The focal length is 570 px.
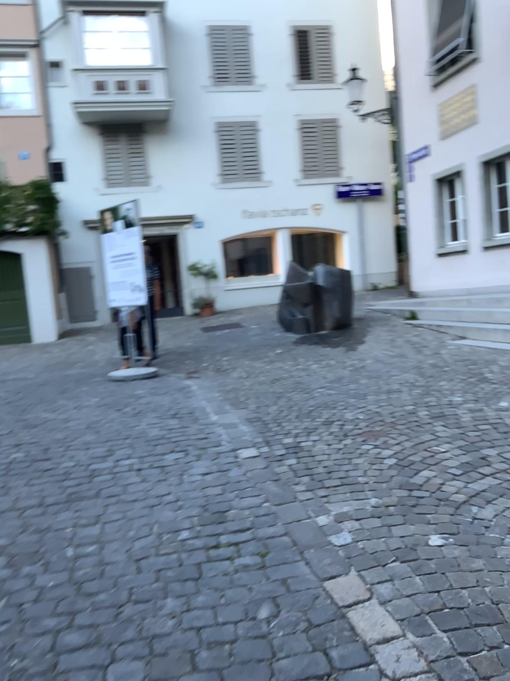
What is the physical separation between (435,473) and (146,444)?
2.19 m

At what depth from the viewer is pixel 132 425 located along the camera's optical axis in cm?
491

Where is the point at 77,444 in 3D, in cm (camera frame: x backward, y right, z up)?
(-448, -139, -87)

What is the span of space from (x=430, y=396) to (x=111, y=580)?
10.3 feet

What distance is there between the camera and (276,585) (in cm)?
231

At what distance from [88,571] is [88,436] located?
222 centimetres

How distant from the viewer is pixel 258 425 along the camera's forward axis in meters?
4.60

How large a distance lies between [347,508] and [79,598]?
4.41 feet

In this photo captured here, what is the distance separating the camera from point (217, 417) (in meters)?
4.97

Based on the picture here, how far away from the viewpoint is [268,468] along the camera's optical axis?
3.64m

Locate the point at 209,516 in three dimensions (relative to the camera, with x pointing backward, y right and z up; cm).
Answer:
(-302, -23, -97)

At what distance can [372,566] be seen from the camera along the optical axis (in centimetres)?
235

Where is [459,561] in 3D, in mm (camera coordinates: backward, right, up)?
(-2318, 836, -926)

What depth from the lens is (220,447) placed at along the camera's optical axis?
13.7ft

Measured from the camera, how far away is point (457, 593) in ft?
6.97

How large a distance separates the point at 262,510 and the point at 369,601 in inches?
38.4

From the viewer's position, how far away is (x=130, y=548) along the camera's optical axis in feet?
9.01
